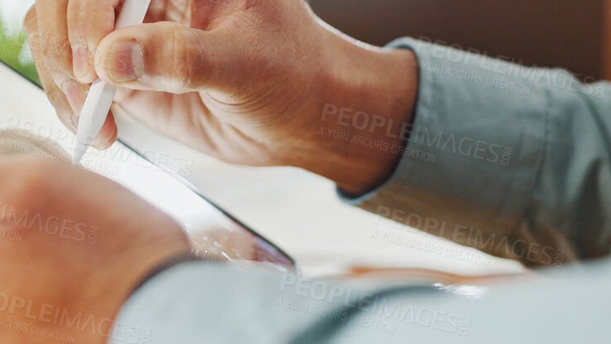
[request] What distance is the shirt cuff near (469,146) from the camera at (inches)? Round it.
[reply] 22 inches or so.
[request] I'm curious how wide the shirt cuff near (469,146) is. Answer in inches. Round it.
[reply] roughly 3 inches
